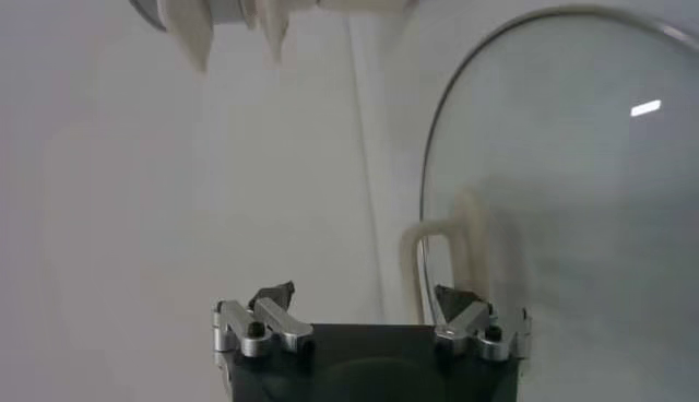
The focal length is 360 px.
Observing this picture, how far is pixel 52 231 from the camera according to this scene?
533 millimetres

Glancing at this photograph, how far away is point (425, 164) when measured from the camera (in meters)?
0.340

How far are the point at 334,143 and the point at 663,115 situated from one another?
48.9cm

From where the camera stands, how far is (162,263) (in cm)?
55.2

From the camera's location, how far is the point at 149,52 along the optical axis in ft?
1.835

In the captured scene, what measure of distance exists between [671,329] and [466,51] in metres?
0.191

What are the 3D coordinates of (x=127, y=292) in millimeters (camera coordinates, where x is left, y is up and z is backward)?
(342, -137, -544)

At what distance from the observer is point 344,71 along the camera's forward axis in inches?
23.48

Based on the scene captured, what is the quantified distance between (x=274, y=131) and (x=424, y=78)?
325 mm

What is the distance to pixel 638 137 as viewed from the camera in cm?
13.9

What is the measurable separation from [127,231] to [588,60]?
60.4cm

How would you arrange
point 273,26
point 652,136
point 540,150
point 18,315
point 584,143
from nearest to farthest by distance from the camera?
point 652,136 → point 584,143 → point 540,150 → point 273,26 → point 18,315

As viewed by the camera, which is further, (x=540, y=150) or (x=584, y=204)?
(x=540, y=150)

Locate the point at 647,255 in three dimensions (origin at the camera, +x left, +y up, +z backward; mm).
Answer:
(-117, -21, -141)

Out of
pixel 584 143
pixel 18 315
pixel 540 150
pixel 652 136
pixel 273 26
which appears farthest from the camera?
pixel 18 315

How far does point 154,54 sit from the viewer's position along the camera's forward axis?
560 mm

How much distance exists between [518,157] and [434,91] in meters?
0.120

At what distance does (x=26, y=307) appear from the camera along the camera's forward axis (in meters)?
0.525

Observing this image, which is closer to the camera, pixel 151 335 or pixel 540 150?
pixel 540 150

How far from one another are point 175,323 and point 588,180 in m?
0.578

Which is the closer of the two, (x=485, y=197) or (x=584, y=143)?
(x=584, y=143)

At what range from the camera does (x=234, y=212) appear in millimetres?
569

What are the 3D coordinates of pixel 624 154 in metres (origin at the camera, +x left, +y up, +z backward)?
(-0.111, 0.019, -0.145)
